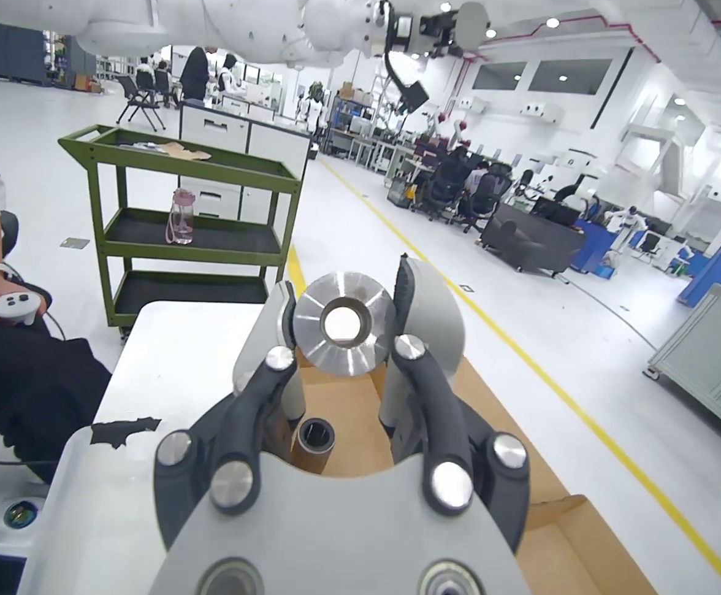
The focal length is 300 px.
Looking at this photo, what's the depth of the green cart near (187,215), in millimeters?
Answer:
1121 mm
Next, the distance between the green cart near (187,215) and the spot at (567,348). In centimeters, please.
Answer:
246.8 cm
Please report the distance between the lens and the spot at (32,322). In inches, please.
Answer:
18.5 in
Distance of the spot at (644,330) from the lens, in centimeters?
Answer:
276.4 cm
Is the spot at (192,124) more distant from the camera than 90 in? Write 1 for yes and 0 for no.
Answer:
0
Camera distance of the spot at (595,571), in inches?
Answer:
14.8 in
